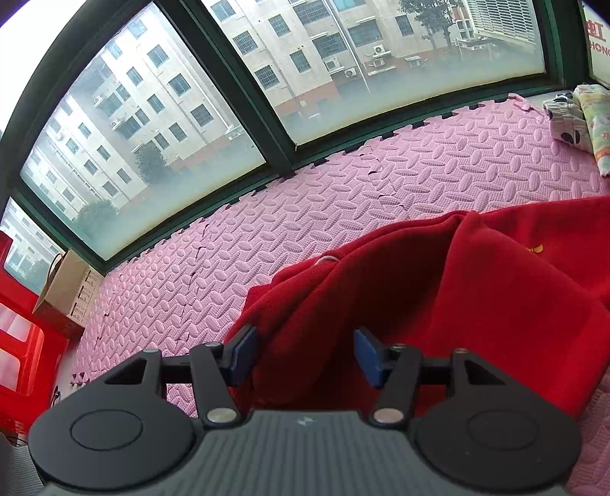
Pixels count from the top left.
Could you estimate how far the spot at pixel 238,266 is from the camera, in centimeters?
Roughly 35.8 cm from the viewpoint.

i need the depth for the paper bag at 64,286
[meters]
The paper bag at 64,286 sits about 0.500 m away.

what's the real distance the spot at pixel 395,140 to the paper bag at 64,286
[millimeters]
It comes to 761 mm.

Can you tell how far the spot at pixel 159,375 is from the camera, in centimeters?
Depth: 7.0 cm.

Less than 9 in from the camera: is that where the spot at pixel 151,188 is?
no

